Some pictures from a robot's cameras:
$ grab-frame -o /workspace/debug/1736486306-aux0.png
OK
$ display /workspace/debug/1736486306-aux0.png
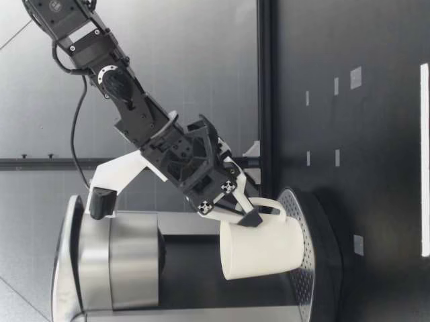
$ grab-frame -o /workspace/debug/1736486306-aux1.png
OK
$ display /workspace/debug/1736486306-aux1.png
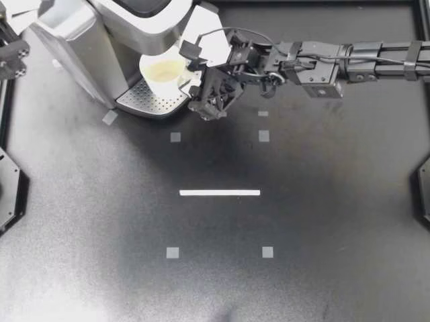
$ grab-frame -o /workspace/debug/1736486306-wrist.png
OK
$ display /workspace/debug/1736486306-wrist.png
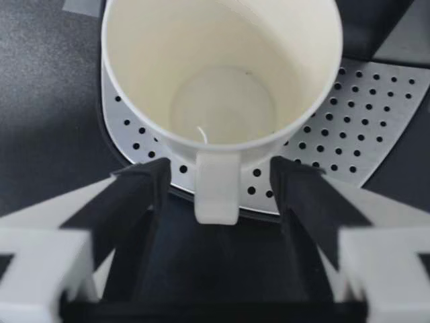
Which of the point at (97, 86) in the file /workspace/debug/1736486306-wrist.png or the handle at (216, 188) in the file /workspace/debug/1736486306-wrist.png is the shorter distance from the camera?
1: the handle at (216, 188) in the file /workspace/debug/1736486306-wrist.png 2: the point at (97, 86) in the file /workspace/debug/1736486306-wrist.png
1

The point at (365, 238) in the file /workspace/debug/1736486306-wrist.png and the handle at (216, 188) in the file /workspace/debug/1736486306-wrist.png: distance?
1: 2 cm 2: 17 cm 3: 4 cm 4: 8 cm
4

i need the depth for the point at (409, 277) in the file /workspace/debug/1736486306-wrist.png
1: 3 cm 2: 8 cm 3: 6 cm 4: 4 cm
3

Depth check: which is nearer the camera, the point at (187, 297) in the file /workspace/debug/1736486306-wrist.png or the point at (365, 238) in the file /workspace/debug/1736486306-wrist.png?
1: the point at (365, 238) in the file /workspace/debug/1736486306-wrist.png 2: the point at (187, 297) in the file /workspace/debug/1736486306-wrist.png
1

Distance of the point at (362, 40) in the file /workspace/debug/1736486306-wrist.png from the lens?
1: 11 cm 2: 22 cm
2

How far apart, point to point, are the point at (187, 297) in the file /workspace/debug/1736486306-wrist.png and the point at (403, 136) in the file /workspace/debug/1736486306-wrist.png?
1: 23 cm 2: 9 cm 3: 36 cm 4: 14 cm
4

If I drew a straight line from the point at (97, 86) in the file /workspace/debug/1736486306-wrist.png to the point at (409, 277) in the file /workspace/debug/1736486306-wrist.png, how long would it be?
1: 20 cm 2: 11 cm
1

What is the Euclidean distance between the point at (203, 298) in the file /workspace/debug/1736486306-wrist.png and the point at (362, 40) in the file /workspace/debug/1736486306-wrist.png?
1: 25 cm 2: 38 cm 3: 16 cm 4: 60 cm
3

